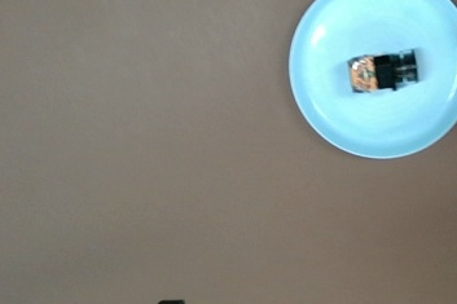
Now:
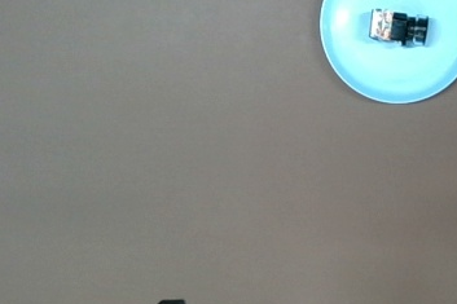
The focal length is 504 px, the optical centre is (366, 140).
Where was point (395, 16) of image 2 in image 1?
[376, 61]
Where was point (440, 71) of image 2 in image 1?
[444, 104]
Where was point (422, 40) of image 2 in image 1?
[415, 78]
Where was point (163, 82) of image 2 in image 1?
[142, 202]
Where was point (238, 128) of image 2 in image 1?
[240, 228]
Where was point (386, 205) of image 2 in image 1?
[425, 261]
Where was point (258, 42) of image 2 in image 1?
[231, 130]
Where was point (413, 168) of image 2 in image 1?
[443, 215]
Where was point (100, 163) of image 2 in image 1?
out of view
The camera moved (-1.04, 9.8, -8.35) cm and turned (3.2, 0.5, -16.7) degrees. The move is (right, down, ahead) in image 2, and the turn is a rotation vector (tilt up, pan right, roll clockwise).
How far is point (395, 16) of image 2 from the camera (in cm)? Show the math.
Match in image 1: (376, 61)
Lens distortion: small
Corrected for the turn = (376, 61) rotated by (-3.2, -0.5, 16.7) degrees = (390, 95)
Parallax in y = 95 - 16 = 79 px
Pixels from centre = 95 - 140 = -45 px
Depth = (focal length * move down - pixels from centre * move ahead) / parallax = (504 * 9.8 - (-45) * (-8.35)) / 79 = (4939.2 - 375.75) / 79 = 4563.45 / 79 = 57.8 cm
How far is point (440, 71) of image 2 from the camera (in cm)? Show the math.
Match in image 1: (444, 104)
Lens distortion: small
Corrected for the turn = (444, 104) rotated by (-3.2, -0.5, 16.7) degrees = (442, 155)
Parallax in y = 155 - 71 = 84 px
Pixels from centre = 155 - 140 = 15 px
Depth = (focal length * move down - pixels from centre * move ahead) / parallax = (504 * 9.8 - 15 * (-8.35)) / 84 = (4939.2 - (-125.25)) / 84 = 5064.45 / 84 = 60.3 cm
